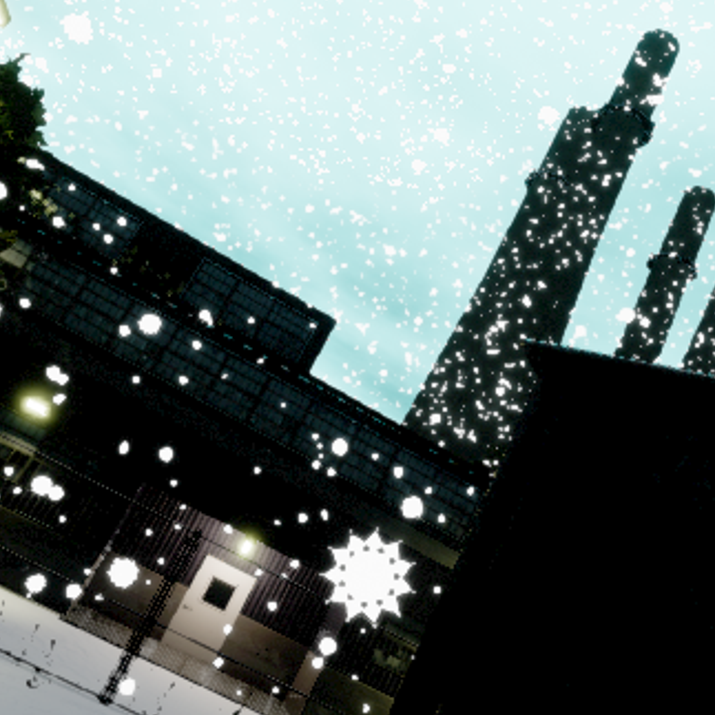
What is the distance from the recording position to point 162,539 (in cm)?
1880

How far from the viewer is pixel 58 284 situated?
1768cm

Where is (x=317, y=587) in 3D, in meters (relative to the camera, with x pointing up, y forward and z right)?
(-6.45, 19.48, -1.11)

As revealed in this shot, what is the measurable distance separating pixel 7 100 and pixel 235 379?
783cm

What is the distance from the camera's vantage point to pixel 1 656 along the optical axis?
37.3 ft

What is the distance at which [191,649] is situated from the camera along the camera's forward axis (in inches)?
726

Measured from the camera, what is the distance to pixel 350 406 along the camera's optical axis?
18655 millimetres

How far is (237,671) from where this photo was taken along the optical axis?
18562mm

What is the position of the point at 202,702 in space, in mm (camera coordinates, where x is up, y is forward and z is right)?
(-7295, 14668, -3260)

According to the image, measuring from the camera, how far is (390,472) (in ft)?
61.5

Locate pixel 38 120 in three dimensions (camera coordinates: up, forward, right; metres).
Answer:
(4.93, 15.25, -6.70)

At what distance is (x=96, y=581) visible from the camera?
59.7 ft

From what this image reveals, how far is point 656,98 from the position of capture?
8439 millimetres

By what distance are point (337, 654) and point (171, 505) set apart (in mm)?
5877
